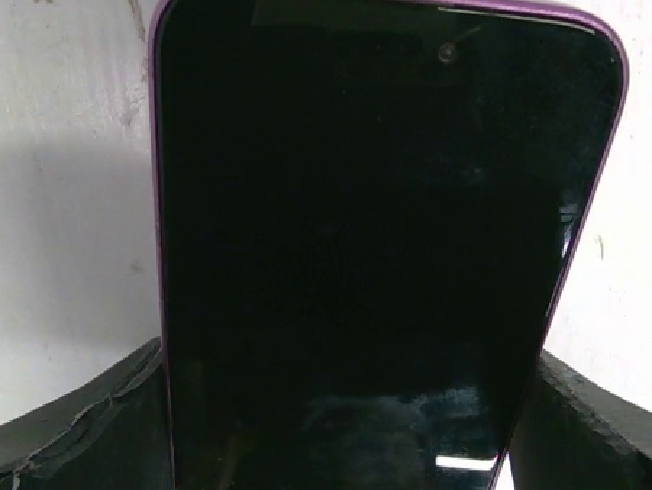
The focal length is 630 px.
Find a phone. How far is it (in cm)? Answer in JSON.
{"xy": [386, 116], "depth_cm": 9.3}
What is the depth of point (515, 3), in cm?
8.9
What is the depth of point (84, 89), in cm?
13.2
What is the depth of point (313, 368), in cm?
11.7
